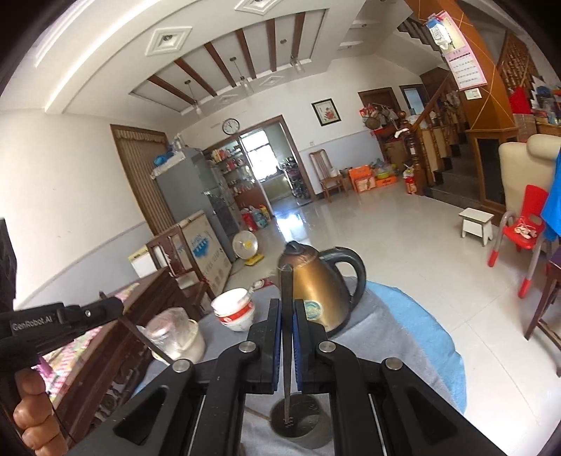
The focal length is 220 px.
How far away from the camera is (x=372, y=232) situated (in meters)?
2.237

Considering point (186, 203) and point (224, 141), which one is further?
point (224, 141)

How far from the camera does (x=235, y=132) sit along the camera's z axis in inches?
156.97

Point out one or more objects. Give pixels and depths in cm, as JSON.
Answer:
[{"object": "utensil holder", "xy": [298, 422], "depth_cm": 23.6}]

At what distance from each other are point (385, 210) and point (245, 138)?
3.410 meters

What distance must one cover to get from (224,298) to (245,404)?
1.071 ft

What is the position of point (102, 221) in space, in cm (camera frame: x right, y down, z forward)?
(-175.5, -25.3, 152.6)

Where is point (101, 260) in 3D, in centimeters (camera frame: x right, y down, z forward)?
(-162.3, 11.0, 140.1)

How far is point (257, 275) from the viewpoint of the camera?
241.1cm

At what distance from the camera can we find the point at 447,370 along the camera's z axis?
248mm

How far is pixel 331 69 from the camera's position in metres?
3.421

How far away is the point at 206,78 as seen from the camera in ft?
7.803

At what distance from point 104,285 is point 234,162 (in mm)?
3722

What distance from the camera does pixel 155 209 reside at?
2.486 meters

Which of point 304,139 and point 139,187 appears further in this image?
point 304,139

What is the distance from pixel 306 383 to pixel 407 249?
6.314ft

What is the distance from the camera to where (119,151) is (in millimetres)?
1940

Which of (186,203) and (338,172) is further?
(338,172)
